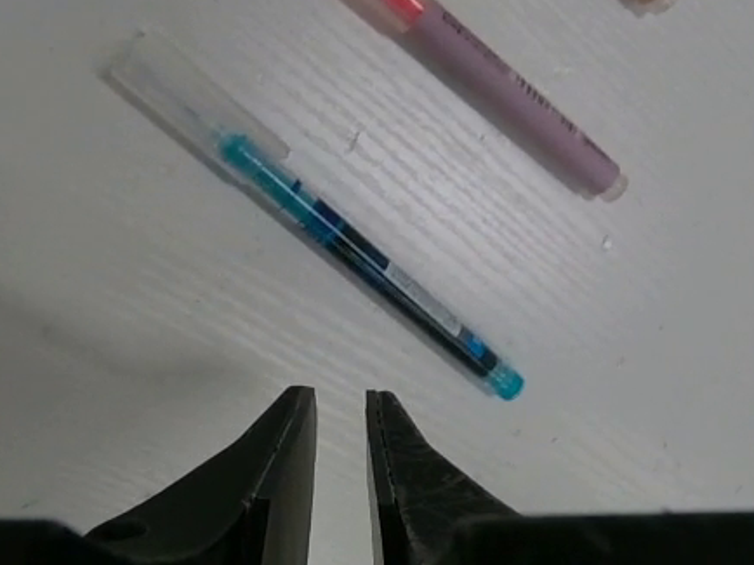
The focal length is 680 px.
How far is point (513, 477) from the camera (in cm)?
22.1
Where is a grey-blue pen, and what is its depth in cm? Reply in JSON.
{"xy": [160, 79], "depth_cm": 16.2}
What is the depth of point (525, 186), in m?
0.200
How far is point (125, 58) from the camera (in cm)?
15.8
